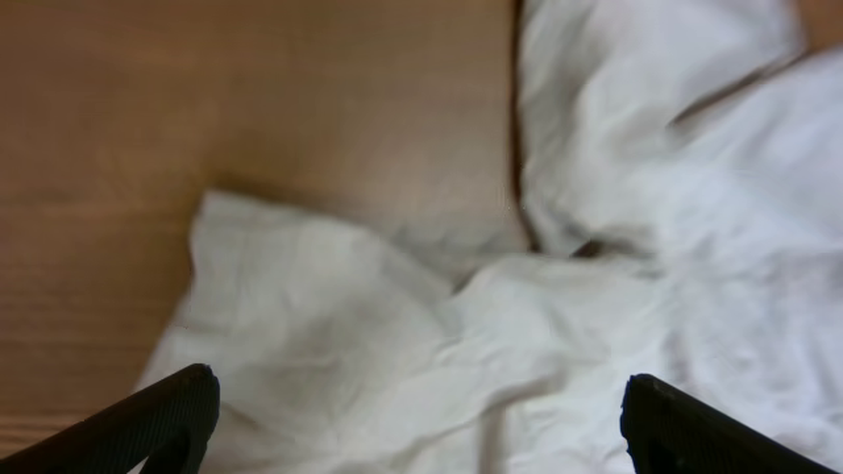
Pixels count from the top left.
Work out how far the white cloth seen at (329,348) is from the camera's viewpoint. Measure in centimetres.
25.9
